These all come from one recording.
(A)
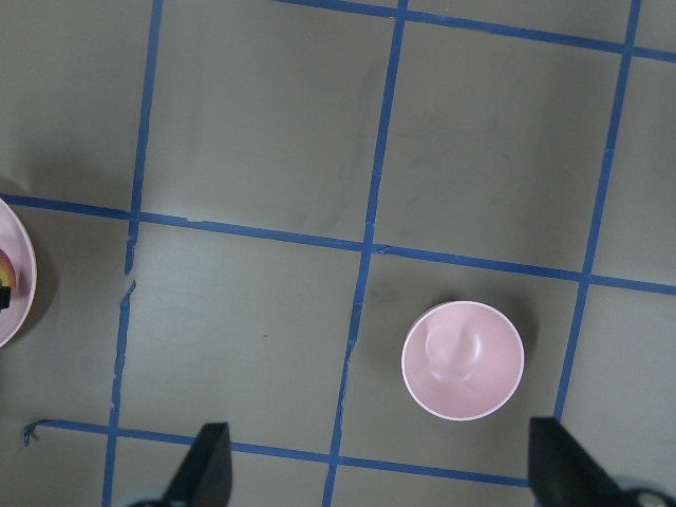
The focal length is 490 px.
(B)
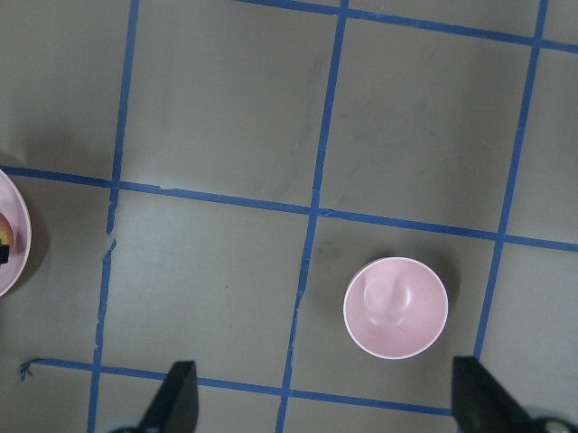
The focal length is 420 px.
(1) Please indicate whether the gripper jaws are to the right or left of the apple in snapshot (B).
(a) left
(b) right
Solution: (b) right
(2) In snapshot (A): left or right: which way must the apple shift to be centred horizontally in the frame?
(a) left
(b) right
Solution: (b) right
